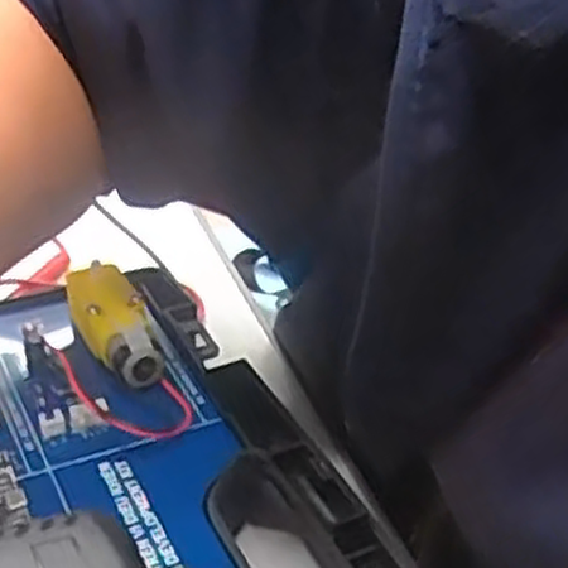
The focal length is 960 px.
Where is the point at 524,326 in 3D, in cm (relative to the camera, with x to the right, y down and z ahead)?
(6.2, 1.1, 25.0)

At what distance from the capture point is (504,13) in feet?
0.697

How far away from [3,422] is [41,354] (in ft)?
0.109

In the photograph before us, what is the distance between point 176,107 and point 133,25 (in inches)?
1.05

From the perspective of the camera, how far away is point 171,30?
28.5 centimetres

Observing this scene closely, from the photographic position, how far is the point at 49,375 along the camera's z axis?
360 mm

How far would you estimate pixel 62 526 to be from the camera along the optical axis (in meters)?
0.258

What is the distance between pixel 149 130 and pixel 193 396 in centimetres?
10.4

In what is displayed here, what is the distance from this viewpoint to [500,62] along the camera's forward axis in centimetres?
21.6

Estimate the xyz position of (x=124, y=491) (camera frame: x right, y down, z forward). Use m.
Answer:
(-0.053, 0.069, 0.315)

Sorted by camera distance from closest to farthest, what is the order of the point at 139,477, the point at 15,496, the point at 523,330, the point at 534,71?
the point at 534,71
the point at 523,330
the point at 15,496
the point at 139,477

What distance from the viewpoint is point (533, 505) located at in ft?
0.860

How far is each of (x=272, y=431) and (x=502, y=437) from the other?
0.108 m

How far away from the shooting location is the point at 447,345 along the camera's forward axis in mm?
268

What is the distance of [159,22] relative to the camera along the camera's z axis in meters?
0.286

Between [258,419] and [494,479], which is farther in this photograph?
[258,419]

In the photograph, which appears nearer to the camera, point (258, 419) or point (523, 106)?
point (523, 106)

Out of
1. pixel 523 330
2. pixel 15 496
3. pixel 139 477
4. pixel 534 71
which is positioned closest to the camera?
pixel 534 71

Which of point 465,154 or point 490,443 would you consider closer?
point 465,154

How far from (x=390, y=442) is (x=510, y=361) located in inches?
2.84

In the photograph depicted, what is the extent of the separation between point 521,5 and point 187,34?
0.108m

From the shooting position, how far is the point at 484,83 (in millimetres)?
219

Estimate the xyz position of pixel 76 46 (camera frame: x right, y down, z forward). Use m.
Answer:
(-0.066, -0.075, 0.311)
